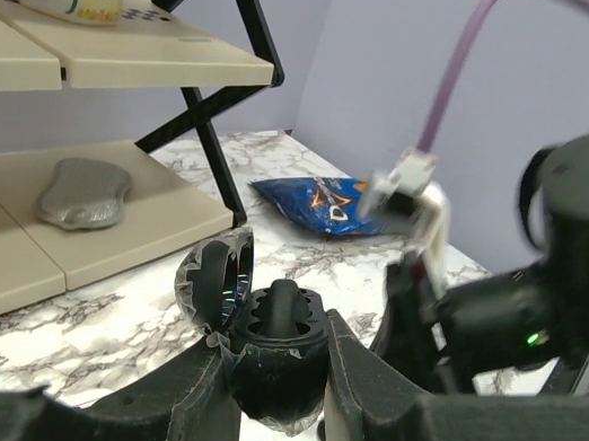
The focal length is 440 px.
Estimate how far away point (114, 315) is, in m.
0.447
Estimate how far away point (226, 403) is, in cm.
10.6
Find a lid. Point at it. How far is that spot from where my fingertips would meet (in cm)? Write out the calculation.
Where the fingertips would meet: pixel (284, 319), depth ≈ 14.9 cm
Lid: pixel (213, 280), depth ≈ 9.8 cm
Ahead = object depth − fingertip depth = 9.8 − 14.9 = -5.1 cm
Right of the fingertips ≈ -1.3 cm
Down from the fingertips ≈ -1.5 cm
Total distance = √(ahead² + right² + down²) = √((-5.1)² + (-1.3)² + (-1.5)²) = 5.5 cm
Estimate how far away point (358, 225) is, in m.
0.682
